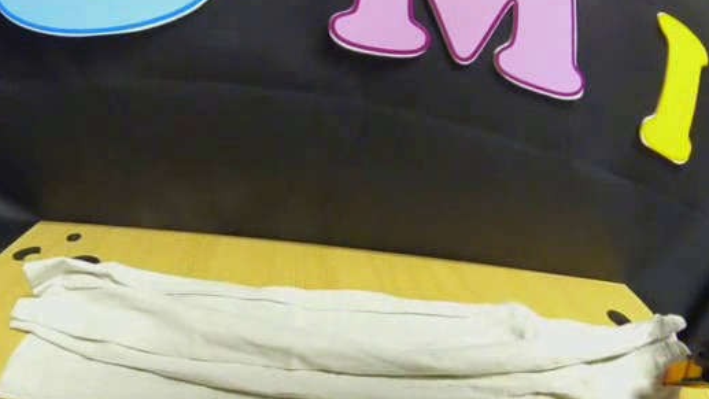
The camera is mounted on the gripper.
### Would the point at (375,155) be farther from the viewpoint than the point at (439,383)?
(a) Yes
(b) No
(a)

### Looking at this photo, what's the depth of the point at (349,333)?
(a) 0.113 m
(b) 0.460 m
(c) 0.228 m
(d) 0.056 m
(b)

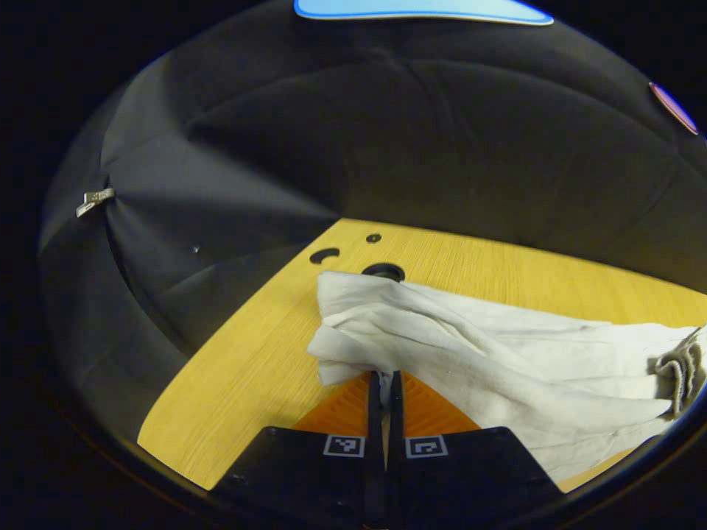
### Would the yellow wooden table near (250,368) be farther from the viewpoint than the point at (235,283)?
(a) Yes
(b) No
(b)

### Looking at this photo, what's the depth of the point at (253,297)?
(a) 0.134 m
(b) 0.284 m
(b)

